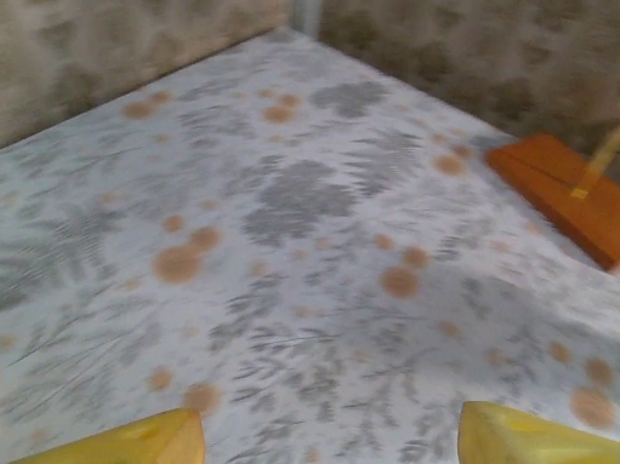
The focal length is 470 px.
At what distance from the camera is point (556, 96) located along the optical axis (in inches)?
26.40

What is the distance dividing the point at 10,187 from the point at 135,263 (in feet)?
0.584

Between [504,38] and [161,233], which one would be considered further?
[504,38]

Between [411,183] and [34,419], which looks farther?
[411,183]

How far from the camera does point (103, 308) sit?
0.420m

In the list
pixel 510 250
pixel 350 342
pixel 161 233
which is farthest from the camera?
pixel 510 250

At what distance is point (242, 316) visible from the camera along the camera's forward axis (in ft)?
1.403

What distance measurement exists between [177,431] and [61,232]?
1.494 ft

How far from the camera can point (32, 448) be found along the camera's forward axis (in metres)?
0.334

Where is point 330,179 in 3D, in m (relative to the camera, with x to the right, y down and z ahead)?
(0.025, -0.062, 0.572)

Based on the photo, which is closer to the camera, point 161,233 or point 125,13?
point 161,233

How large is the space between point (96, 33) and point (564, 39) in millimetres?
599

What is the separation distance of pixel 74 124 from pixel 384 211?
0.394 meters

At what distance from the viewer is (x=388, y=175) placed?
1.933 feet

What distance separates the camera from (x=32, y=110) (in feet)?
1.864

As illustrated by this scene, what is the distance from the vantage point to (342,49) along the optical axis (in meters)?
0.858

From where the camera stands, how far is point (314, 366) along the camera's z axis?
400mm

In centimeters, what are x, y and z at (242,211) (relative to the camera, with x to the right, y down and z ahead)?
(-7.4, -2.2, 51.9)

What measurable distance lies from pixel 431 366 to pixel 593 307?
20.2 cm

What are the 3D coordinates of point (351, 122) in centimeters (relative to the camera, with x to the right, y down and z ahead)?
(5.7, -15.0, 65.9)

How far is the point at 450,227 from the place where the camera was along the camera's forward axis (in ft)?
1.758

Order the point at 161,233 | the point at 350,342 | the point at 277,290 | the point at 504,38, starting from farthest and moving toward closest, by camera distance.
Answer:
the point at 504,38 → the point at 161,233 → the point at 277,290 → the point at 350,342

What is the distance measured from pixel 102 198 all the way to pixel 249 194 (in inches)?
6.15
